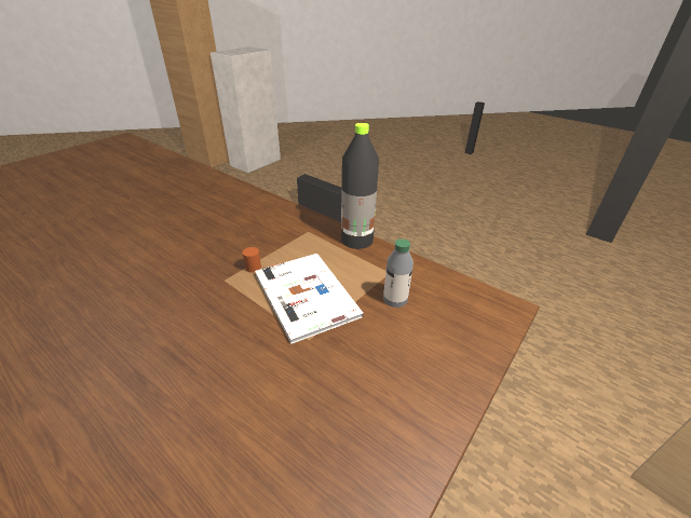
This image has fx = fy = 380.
Along the camera's viewing axis, the book at (x=307, y=297) is 83.0 cm out.
Looking through the camera, the cylinder at (x=252, y=259) is about 89.2 cm away.
Pixel (x=404, y=301) appears at a camera distance of 82.5 cm.
From where the picture was taken, pixel (x=486, y=205) is about 266.2 cm away.
The distance from the camera to the bottle at (x=398, y=274) is 77.2 cm.
